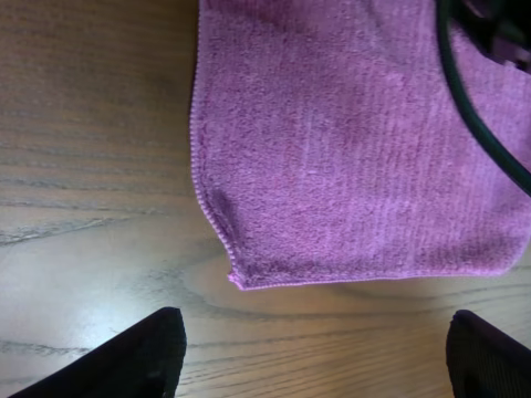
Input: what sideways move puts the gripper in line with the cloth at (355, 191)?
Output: It comes to 30 mm to the right.
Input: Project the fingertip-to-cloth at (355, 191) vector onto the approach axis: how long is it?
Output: About 149 mm, forward only.
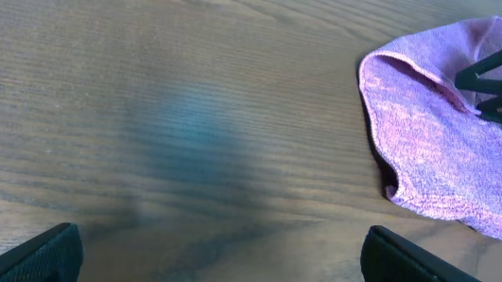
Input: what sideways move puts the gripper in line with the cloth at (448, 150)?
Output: It comes to 199 mm to the right.
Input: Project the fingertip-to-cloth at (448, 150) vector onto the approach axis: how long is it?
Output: About 159 mm, forward only.
